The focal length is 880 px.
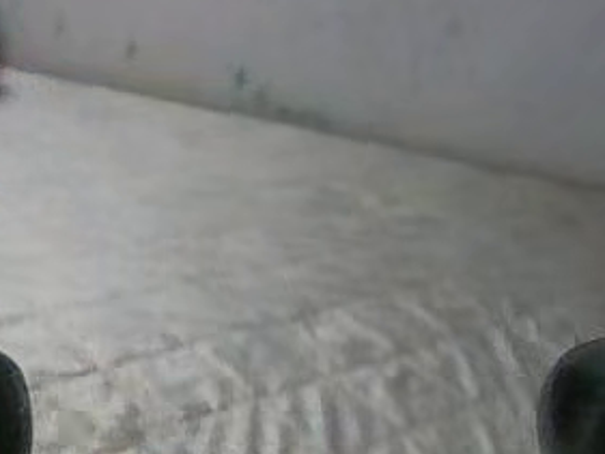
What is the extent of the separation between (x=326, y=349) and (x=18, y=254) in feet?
1.095

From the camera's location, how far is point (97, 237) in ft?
3.153

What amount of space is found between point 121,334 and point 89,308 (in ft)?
0.165

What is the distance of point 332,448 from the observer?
0.717 m

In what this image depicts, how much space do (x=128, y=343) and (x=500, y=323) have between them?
1.400 feet

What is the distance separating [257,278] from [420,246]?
266 mm

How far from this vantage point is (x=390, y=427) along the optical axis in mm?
761

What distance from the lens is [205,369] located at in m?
0.781

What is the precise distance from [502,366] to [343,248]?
0.260 m

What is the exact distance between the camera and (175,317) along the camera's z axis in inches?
33.33

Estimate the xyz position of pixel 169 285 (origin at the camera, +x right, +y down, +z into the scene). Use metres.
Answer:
(-0.139, 0.061, 0.901)

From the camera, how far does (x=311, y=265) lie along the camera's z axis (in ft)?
3.323

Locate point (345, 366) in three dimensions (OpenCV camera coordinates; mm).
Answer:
(41, 135, 836)

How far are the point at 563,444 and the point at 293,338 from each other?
76.8 centimetres

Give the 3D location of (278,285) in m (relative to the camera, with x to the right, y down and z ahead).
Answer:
(-0.026, 0.064, 0.953)

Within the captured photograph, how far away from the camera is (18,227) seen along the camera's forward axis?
0.948 meters

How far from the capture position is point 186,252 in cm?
97.4

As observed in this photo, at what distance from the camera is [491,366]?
897 mm
